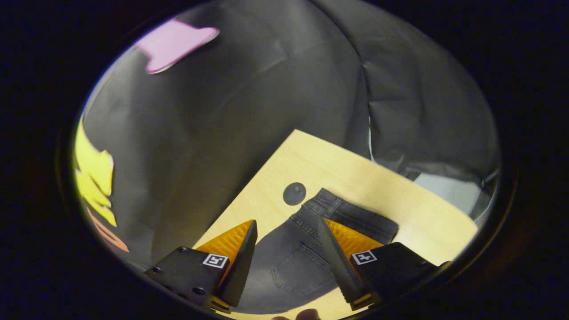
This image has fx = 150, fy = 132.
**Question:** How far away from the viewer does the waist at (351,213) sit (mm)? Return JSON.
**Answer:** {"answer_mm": 207}

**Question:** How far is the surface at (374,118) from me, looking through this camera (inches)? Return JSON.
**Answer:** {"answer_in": 23.6}

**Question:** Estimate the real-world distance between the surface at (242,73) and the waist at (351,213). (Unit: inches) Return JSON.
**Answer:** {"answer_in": 15.5}

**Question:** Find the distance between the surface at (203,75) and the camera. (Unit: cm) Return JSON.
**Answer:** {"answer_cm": 20.7}

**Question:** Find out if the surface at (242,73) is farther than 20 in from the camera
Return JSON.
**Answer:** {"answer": false}

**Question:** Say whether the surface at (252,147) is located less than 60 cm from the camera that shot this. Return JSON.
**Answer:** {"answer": true}

